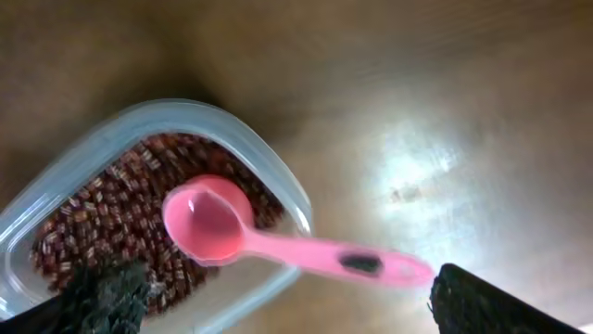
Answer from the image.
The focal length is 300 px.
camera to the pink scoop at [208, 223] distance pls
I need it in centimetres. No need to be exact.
17 centimetres

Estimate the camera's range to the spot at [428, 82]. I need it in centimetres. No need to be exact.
20 centimetres

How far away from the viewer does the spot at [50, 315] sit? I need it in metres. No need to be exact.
0.06 metres

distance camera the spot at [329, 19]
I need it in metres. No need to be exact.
0.18 metres

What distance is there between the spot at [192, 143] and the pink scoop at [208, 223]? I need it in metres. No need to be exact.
0.05 metres

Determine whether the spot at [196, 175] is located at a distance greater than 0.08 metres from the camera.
yes

